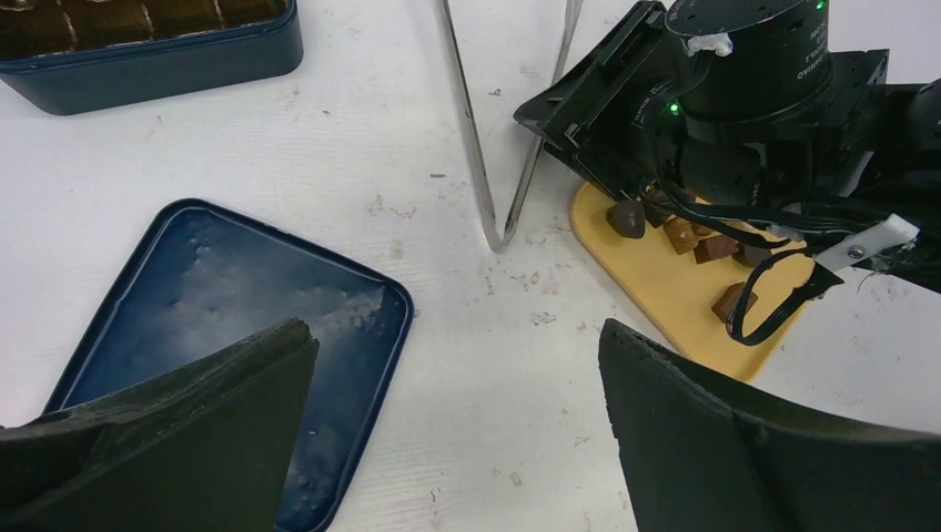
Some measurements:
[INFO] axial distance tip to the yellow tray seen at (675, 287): 17.2 centimetres
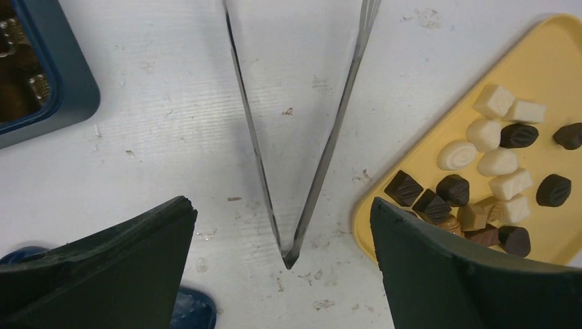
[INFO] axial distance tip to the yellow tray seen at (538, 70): 18.5 centimetres
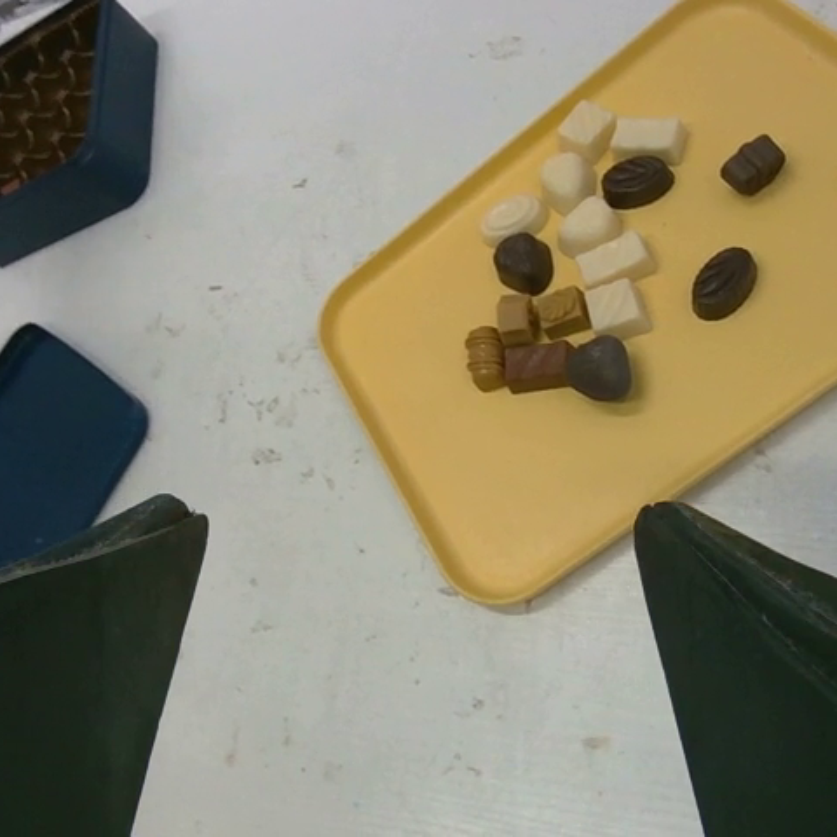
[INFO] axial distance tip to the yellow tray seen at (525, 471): 13.9 centimetres
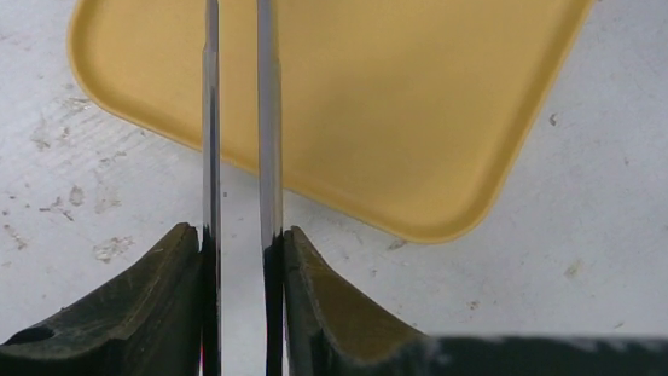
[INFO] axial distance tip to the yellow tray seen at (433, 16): 14.1 centimetres
